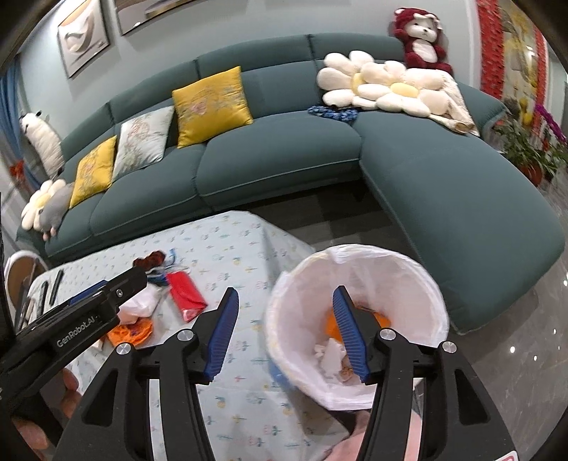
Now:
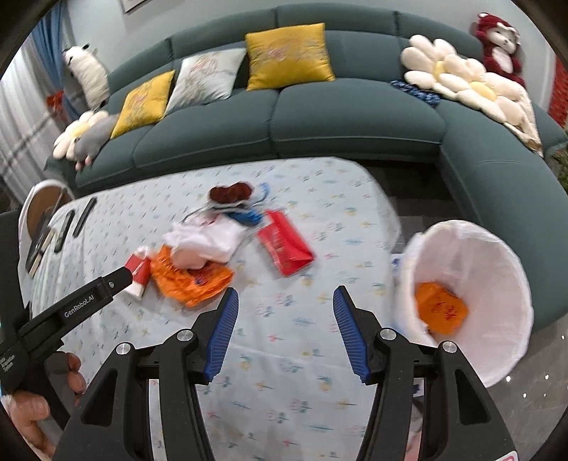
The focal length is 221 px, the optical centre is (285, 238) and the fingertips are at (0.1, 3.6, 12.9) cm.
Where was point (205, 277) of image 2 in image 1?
[138, 329]
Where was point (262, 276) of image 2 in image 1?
[173, 324]
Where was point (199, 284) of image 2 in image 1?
[134, 335]
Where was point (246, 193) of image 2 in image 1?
[158, 260]
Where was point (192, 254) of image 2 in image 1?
[126, 314]
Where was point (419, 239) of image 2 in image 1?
[284, 278]
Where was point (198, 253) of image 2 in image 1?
[128, 312]
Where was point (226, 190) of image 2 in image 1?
[142, 261]
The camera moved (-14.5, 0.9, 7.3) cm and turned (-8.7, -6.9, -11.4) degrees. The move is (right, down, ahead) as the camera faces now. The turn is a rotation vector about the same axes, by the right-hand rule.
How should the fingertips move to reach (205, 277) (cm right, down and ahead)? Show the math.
In image 1: (138, 329)
Lens distortion: too large to triangulate
Depth ≈ 29.7 cm
Right of the camera ≈ -11.5 cm
Down from the camera ≈ 5.6 cm
Offset = (right, down, depth) - fingertips = (-11.5, 5.6, 29.7) - (0.1, 3.6, 12.9) = (-11.6, 2.0, 16.8) cm
Is that point where the fingertips would close? no
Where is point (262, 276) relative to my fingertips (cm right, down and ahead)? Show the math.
In image 1: (173, 324)
Lens distortion: too large to triangulate
Depth ≈ 29.7 cm
Right of the camera = (x - centre x) · depth / focal length = (262 - 285) · 29.7 / 221 = -3.1 cm
Down from the camera = (y - centre y) · depth / focal length = (276 - 238) · 29.7 / 221 = 5.1 cm
Offset = (right, down, depth) - fingertips = (-3.1, 5.1, 29.7) - (0.1, 3.6, 12.9) = (-3.2, 1.5, 16.8) cm
Is that point where the fingertips would close? no
